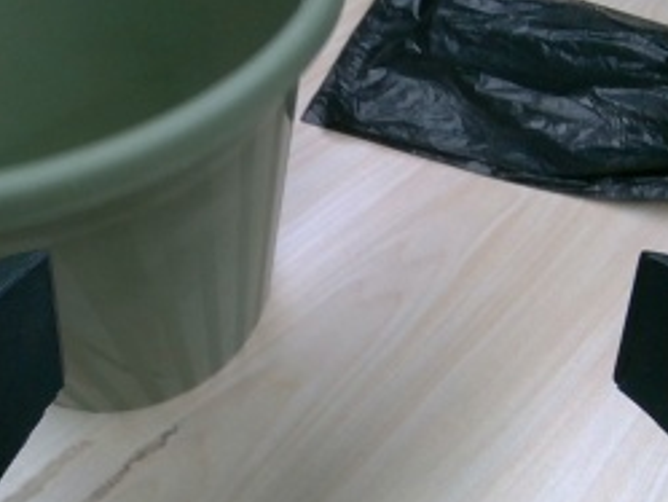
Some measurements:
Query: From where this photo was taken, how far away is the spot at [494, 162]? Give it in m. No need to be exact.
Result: 0.39 metres
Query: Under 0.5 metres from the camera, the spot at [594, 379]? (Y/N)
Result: Y
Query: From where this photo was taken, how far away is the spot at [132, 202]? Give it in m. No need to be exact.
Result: 0.15 metres
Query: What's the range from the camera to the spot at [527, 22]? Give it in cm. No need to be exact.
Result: 49 centimetres
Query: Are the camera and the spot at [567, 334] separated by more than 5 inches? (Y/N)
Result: Y
